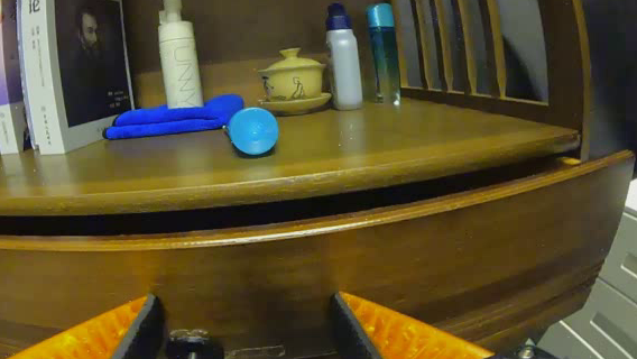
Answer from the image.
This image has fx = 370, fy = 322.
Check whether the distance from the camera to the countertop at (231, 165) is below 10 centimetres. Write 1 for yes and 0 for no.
0
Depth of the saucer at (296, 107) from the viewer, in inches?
15.5 inches
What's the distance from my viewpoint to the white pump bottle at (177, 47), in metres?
0.366 metres
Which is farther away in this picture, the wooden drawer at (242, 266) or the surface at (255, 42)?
The surface at (255, 42)
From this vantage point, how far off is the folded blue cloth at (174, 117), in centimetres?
35.2 centimetres
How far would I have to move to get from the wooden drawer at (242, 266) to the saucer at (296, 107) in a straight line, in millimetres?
285 millimetres
